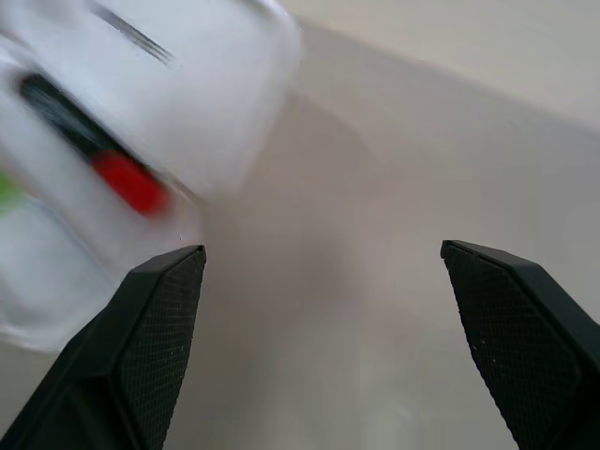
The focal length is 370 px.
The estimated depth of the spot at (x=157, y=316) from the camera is 7 cm.
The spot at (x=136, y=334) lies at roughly 6 cm from the camera.
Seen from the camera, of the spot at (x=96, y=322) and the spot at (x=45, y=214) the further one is the spot at (x=45, y=214).
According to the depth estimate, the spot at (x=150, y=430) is 6 cm from the camera.
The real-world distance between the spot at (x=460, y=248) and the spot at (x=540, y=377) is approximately 4 cm.
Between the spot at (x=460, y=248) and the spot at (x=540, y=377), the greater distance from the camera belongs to the spot at (x=460, y=248).
